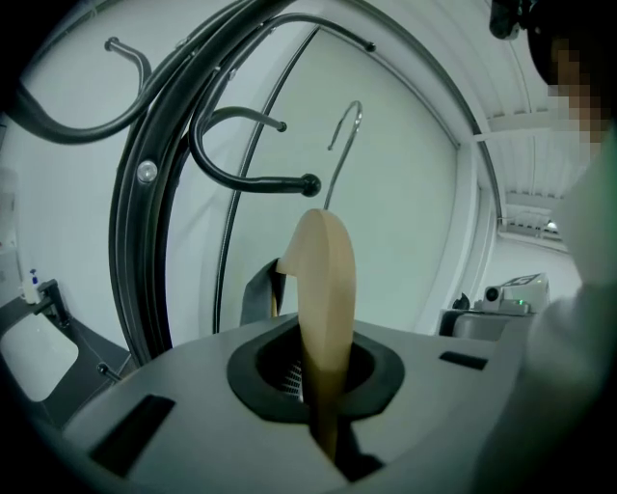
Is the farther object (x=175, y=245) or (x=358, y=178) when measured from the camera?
(x=358, y=178)

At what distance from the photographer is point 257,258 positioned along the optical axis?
20.31 inches

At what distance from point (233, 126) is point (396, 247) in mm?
870

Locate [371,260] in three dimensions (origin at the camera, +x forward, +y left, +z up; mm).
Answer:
(688, -310, -77)

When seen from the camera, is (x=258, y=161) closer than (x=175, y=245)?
No

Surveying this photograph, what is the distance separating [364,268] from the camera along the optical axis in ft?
2.238

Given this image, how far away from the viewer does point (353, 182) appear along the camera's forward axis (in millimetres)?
582

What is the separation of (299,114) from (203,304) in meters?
0.790

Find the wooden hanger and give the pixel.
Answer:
[321,280]

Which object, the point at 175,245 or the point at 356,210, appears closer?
the point at 175,245

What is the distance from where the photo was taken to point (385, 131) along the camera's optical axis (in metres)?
0.586

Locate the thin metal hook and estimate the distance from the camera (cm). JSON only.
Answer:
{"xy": [359, 118], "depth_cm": 52.9}

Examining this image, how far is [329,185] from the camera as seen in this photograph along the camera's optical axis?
0.551m

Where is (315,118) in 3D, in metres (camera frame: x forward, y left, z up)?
(0.475, -0.026, 0.514)

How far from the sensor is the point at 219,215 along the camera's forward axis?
41.7 centimetres

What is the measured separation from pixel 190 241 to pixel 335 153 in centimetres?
58.8

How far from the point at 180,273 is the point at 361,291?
0.730m

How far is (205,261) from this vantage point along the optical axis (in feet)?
1.293

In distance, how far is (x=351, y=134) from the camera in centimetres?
53.6
